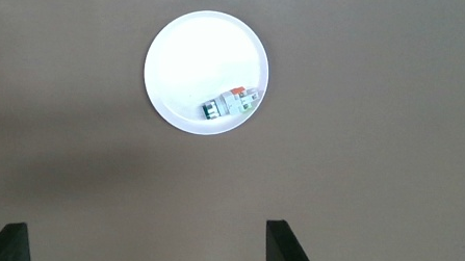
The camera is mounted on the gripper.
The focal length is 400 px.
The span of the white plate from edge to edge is 18.4 centimeters.
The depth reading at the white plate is 61.0 centimeters.
